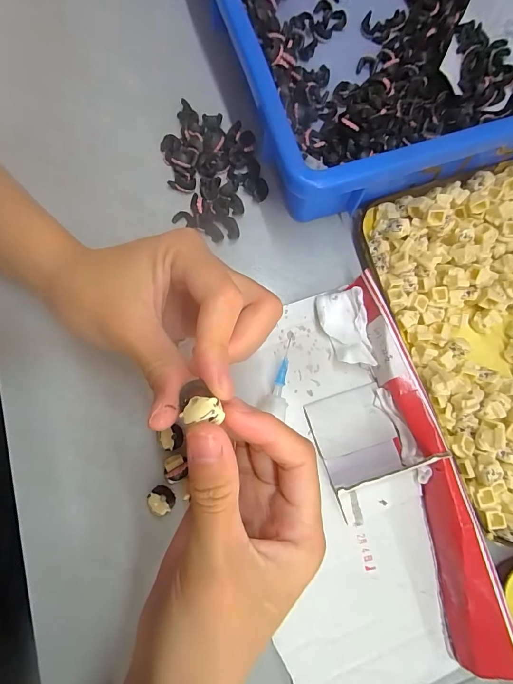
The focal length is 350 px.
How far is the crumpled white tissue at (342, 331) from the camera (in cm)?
23.3
